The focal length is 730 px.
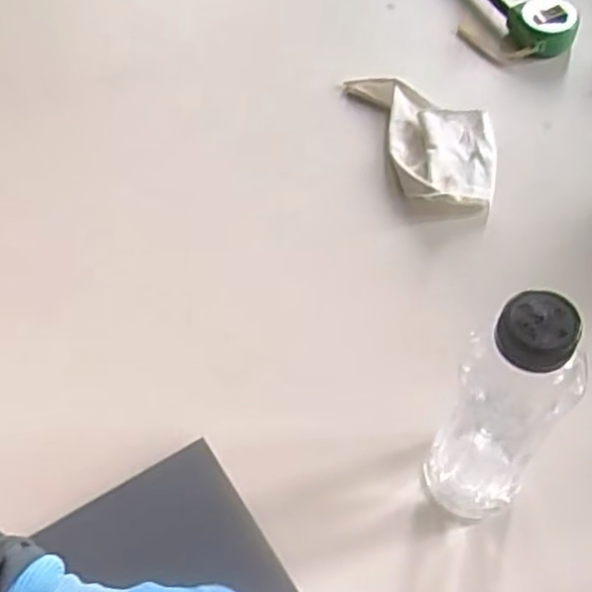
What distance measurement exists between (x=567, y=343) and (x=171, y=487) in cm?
31.3

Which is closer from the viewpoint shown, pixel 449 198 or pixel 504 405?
pixel 504 405

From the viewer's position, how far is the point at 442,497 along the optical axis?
0.53 m

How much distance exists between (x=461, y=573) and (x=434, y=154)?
40.1 centimetres

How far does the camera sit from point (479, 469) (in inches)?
19.24

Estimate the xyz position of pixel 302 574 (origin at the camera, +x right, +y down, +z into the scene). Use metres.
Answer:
(0.005, 0.199, 0.512)

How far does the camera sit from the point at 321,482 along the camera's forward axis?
55.0 centimetres

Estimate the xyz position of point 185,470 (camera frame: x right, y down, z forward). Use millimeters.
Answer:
(-82, 131, 540)

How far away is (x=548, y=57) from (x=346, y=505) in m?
0.56

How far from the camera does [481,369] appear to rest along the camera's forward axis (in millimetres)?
473

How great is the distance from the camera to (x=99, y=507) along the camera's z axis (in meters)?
0.53

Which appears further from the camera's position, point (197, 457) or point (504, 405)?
point (197, 457)

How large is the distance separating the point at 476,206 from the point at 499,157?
0.261 ft

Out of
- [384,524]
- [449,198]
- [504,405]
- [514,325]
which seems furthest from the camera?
[449,198]

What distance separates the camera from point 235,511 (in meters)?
0.53

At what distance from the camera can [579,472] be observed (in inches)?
21.02

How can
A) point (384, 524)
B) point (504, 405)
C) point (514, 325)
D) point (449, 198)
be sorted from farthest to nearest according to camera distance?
point (449, 198) → point (384, 524) → point (504, 405) → point (514, 325)

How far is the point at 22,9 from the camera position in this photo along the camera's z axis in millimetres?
996

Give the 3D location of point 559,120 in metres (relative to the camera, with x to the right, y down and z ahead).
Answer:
(0.276, -0.183, 0.771)

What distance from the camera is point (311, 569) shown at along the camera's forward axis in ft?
1.68

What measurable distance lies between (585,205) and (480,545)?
350 mm

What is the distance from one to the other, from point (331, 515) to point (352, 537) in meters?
0.02
